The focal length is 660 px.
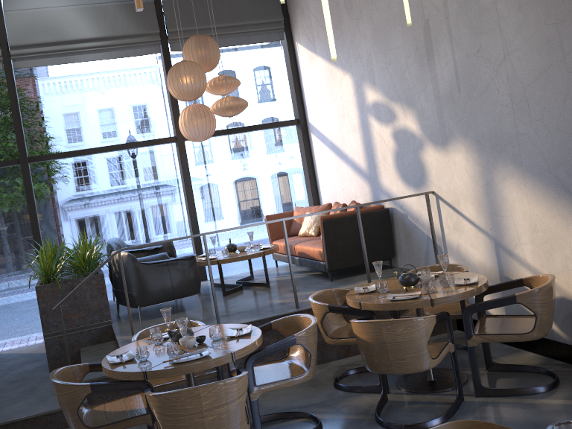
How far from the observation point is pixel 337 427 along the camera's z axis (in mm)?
4661

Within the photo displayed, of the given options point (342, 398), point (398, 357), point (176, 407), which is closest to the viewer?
point (176, 407)

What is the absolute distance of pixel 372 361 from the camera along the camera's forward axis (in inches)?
176

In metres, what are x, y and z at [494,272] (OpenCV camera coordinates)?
(1.84, 0.51, 5.95)

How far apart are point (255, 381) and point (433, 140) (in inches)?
124

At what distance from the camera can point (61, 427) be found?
5498mm

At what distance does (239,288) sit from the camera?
25.5ft

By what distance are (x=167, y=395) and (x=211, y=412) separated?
0.82 feet

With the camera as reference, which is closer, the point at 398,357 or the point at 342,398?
the point at 398,357

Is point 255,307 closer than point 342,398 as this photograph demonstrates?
No

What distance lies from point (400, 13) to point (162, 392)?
4662mm

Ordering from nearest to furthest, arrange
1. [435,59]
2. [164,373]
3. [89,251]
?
[164,373], [435,59], [89,251]

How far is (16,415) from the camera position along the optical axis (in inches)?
216

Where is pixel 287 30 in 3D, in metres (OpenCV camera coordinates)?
(0.02, -2.67, 9.48)

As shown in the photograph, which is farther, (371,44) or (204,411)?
(371,44)

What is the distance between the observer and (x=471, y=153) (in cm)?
595

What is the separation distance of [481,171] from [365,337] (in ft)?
7.23

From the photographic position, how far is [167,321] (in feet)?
15.5

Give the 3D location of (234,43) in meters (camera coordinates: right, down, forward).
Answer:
(-0.72, -2.43, 9.27)

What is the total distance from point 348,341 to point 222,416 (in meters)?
1.91

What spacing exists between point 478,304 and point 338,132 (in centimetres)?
424

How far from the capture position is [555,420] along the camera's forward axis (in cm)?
426

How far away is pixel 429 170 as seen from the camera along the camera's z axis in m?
6.66
